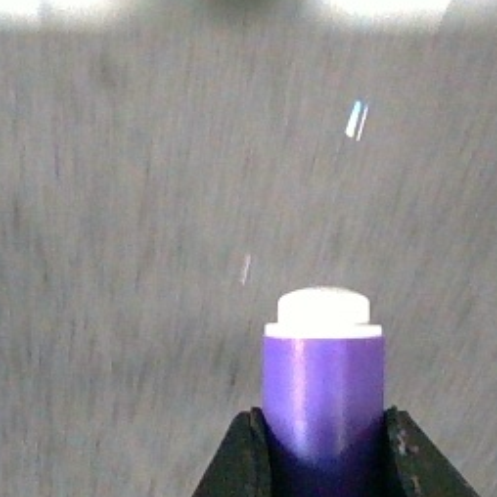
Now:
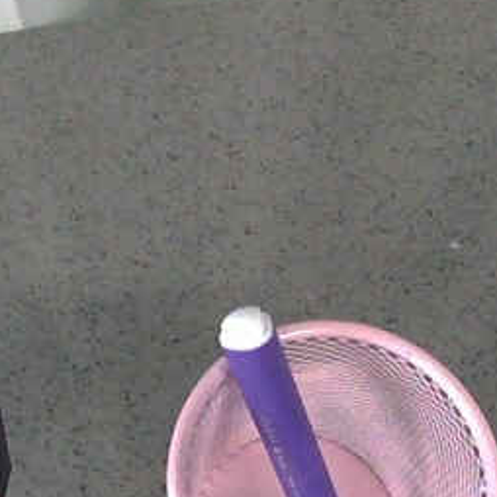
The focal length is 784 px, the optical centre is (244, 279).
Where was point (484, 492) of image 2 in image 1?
out of view
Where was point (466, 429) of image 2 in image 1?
out of view
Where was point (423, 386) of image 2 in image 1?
out of view
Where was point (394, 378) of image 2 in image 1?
out of view
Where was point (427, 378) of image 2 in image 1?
out of view
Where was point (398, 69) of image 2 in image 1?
out of view
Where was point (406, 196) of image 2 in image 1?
out of view
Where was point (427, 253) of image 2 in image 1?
out of view
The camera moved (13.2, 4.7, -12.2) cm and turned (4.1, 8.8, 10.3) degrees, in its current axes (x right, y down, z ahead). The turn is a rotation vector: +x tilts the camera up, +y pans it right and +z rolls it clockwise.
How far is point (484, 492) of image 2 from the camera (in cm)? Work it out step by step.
Match in image 1: out of view, so can't triangulate
Depth ≈ 20.9 cm
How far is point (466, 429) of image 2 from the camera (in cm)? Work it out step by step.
Match in image 1: out of view, so can't triangulate
Depth ≈ 21.7 cm
